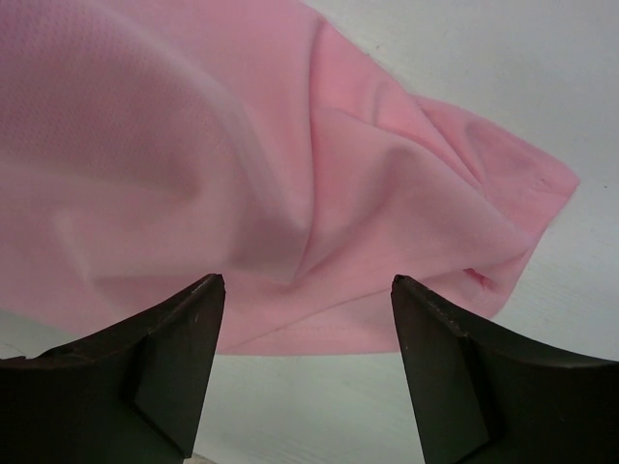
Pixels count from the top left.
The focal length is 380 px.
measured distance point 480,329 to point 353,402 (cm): 16
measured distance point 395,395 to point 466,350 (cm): 16
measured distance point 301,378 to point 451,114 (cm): 18
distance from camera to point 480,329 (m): 0.09
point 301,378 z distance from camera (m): 0.23
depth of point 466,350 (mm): 76
